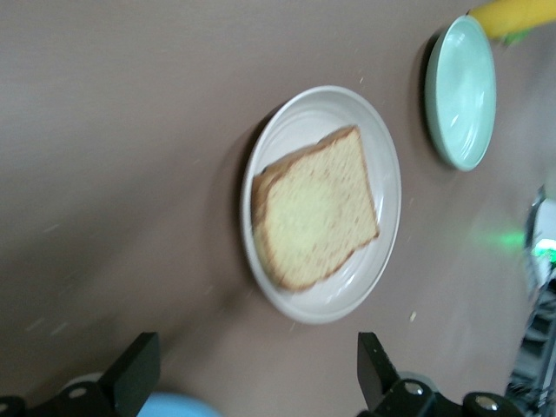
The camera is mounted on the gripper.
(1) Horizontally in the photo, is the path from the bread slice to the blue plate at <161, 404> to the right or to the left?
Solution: left
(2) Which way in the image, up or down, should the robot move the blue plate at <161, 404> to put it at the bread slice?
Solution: up
